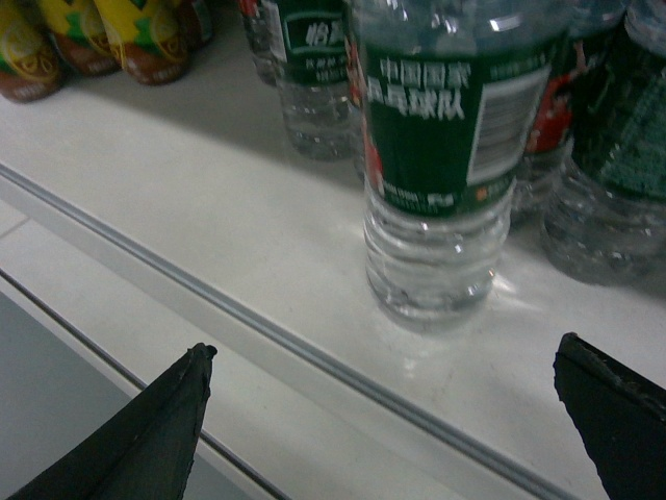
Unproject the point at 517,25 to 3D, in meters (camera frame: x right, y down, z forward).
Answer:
(0.042, -0.056, 0.097)

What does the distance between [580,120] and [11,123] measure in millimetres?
461

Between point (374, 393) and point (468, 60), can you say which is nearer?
point (468, 60)

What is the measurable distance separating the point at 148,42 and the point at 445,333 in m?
0.360

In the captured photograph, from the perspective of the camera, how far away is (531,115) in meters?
0.120

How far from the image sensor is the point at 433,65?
0.325 ft

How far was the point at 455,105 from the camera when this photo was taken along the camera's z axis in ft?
0.347

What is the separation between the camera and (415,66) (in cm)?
10.0

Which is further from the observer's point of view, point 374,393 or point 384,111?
point 374,393

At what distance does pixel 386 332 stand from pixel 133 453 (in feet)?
0.504

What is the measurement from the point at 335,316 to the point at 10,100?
41.0 centimetres

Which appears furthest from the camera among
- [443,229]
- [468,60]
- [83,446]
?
[443,229]

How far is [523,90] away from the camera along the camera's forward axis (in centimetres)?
10.8

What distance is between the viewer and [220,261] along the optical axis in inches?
9.91

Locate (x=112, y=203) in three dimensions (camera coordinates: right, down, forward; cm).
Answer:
(-16.3, -4.1, 29.7)

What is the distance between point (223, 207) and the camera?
28.3 centimetres

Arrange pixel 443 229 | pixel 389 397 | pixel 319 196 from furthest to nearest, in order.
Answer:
pixel 319 196
pixel 389 397
pixel 443 229

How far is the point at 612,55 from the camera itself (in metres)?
0.154

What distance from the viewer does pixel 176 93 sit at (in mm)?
393

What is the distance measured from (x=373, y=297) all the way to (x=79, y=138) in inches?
12.02

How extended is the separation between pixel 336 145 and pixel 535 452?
0.219 metres

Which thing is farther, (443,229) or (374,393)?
(374,393)

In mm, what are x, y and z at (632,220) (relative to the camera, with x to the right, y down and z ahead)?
(131, -18, 183)
